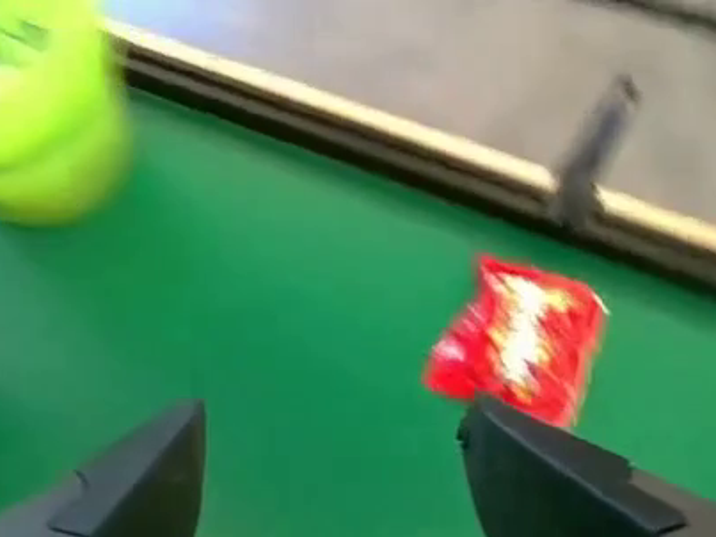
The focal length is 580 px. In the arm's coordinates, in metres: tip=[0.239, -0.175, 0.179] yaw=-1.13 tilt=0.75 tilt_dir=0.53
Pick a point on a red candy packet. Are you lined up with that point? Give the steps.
Red candy packet: at (516, 347)
Spot straight below the gripper: (340, 502)
Offset right in the image ~ 0.091 m
Offset up in the image ~ 0.074 m
Image right, in the arm's axes = (cos(yaw), sin(yaw)) = (cos(-1.13), sin(-1.13)) = (0.427, -0.904)
Image up, in the arm's axes = (-sin(yaw), cos(yaw)) = (0.904, 0.427)
Move = offset right * image right + offset up * image up = 0.091 * (0.427, -0.904) + 0.074 * (0.904, 0.427) = (0.106, -0.051) m
Goal = tip + move = (0.239, -0.175) + (0.106, -0.051) = (0.345, -0.226) m
Length of the move = sqrt(0.106**2 + (-0.051)**2) = 0.118 m
Lined up (within 0.02 m)? 0.118 >= 0.02, so no
